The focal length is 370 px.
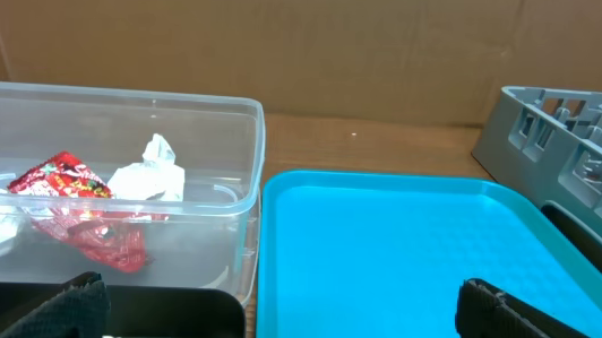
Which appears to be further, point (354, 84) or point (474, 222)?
point (354, 84)

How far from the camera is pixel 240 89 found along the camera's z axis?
0.598 meters

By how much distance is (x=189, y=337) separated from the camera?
0.254 meters

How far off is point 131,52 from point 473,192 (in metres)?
0.531

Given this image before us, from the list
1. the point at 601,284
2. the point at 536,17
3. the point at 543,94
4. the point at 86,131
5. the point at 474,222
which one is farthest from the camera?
the point at 536,17

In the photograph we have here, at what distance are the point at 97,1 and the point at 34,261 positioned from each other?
422 millimetres

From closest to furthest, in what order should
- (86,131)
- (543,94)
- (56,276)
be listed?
(56,276)
(86,131)
(543,94)

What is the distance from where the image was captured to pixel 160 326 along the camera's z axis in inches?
9.79

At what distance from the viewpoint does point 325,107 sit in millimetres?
619

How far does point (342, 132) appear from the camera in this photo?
0.574 meters

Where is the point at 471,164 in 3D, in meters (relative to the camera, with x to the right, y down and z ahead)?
(0.240, -0.007, 0.529)

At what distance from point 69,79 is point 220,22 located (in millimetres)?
274

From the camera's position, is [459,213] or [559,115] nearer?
[459,213]

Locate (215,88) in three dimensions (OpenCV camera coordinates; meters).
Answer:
(-0.141, -0.132, 0.596)

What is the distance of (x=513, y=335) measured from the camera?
76 millimetres

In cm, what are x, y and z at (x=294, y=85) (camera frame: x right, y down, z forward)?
(-1.1, -13.6, 59.7)

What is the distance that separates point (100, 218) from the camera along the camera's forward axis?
223 millimetres

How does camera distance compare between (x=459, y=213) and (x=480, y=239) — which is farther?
(x=459, y=213)

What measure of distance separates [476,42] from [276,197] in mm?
406

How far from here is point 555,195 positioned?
15.83 inches

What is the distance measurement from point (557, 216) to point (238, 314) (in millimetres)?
349

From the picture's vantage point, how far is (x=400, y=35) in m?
0.559

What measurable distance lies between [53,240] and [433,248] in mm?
324
